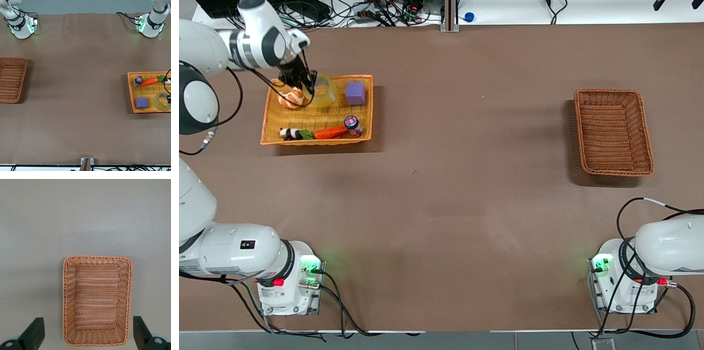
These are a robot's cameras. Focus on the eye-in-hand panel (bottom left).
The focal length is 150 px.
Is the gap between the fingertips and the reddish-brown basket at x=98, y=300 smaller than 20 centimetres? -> No.
